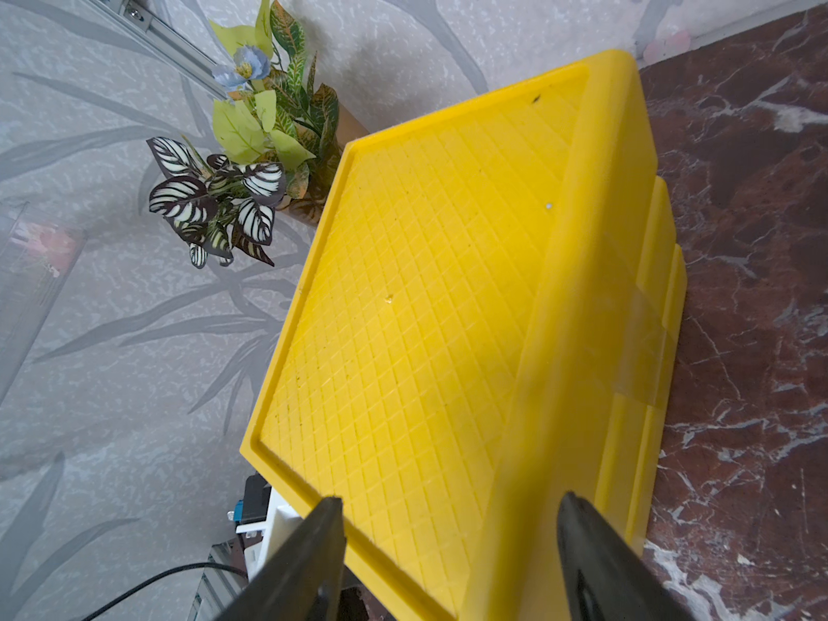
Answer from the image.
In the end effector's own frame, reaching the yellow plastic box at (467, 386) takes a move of 5 millimetres right, 7 millimetres up and 42 millimetres forward.
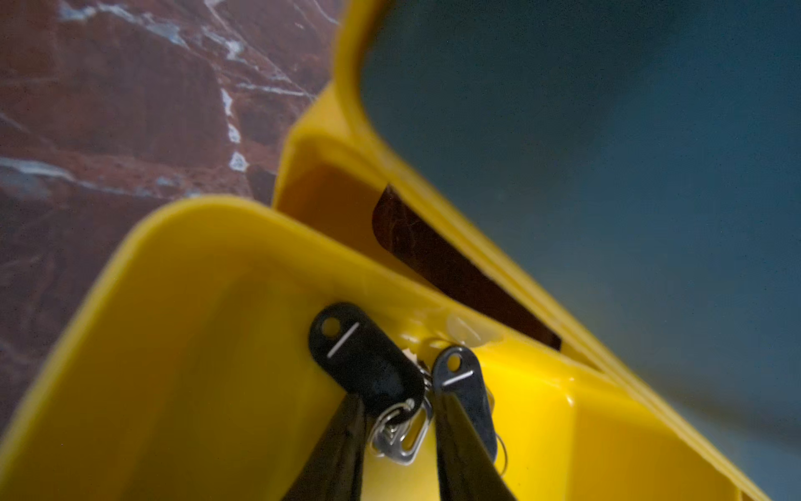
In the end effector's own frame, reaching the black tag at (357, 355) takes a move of 15 millimetres left, 10 millimetres up and 12 millimetres forward.
